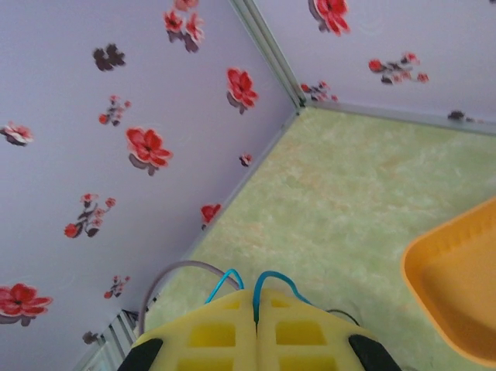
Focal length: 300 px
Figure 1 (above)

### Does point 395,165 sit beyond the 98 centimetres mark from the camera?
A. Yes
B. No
B

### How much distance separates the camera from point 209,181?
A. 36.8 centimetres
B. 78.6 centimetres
B

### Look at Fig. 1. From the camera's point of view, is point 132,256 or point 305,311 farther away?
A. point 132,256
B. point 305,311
A

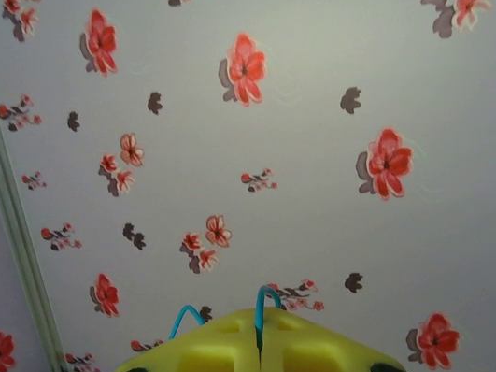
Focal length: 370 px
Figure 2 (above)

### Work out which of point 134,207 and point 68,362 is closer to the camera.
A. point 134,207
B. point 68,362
A

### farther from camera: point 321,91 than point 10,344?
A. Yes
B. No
B

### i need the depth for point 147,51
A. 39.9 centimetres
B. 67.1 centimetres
B

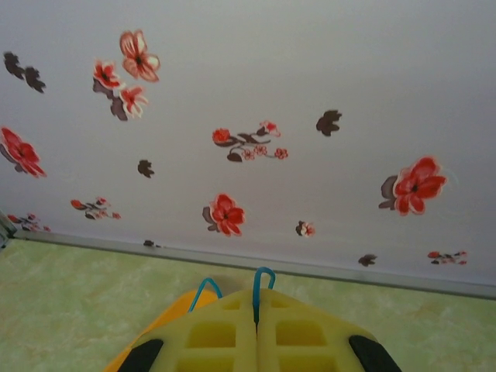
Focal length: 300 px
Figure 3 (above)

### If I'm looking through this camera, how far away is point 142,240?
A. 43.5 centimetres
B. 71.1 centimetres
B

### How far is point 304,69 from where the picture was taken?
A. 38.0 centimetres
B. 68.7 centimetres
A

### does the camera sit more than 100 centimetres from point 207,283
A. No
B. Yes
A

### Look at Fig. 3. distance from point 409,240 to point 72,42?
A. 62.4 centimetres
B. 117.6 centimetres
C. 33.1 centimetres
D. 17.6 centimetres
A

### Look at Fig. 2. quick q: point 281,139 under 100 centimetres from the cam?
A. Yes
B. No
A

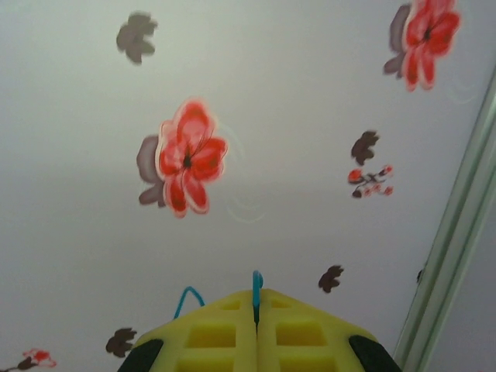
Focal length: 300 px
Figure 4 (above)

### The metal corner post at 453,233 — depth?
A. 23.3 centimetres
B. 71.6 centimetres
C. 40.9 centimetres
C

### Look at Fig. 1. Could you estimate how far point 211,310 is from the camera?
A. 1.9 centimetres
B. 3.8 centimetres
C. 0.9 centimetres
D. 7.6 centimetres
D

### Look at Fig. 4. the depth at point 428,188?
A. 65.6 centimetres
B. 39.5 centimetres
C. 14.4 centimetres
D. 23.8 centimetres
B

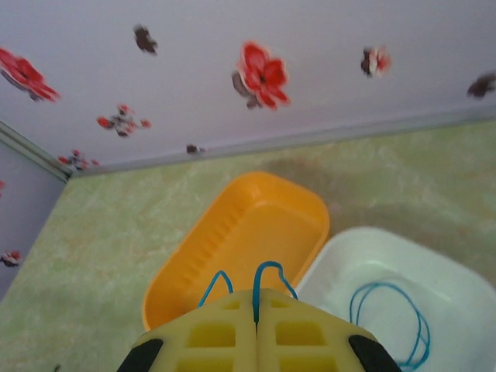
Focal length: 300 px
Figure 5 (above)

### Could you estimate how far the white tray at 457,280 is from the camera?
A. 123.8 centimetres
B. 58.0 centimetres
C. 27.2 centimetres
C

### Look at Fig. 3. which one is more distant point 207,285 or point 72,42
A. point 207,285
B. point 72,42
A

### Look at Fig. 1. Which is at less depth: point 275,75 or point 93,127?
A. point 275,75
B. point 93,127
B

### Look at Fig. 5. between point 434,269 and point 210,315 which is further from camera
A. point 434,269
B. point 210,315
A

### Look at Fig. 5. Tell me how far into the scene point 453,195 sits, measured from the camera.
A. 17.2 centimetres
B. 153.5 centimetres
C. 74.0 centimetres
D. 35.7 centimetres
D

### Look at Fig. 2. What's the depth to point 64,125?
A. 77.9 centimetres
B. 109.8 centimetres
A

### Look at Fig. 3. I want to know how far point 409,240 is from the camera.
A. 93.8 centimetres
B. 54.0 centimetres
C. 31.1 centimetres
B

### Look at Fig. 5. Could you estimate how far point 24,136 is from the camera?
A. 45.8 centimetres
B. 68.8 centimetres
B

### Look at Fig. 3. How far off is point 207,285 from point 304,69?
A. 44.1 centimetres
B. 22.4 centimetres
A

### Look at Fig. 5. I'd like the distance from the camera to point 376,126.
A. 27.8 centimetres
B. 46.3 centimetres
B

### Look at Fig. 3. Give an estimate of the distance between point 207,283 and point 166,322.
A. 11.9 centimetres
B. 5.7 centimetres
A

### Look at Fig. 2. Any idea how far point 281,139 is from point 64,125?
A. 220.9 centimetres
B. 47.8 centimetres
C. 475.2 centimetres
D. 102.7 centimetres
B

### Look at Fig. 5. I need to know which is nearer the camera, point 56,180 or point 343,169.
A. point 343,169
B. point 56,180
A

